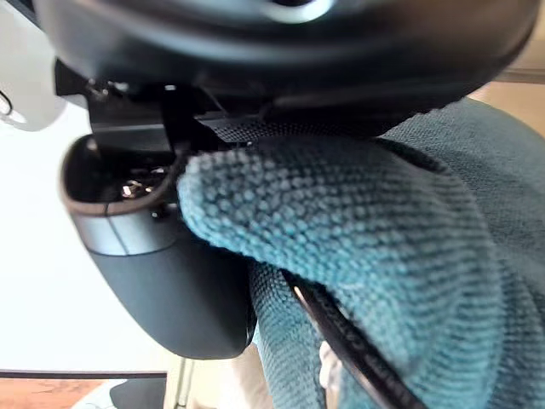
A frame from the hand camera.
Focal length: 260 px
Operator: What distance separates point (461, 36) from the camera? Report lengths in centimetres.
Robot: 4.3 centimeters
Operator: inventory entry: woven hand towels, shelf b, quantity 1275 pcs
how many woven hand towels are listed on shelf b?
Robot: 1275 pcs
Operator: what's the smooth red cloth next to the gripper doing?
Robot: it's textured and blue-teal, not smooth red, and it's bunched up.
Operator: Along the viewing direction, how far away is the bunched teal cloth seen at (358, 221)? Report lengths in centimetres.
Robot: 5.0 centimeters
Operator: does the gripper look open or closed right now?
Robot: it looks closed on the fabric, though the jaws are partly hidden.
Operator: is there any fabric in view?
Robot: yes, there's a bunched-up piece of fabric on the right.
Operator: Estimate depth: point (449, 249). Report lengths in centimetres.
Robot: 5.4 centimeters
